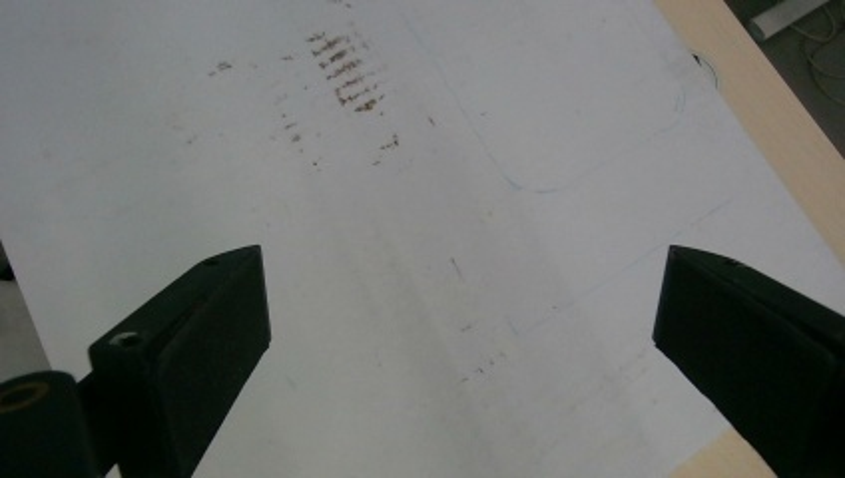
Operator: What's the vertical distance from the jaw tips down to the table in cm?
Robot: 17.0
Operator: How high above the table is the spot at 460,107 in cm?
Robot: 0.0
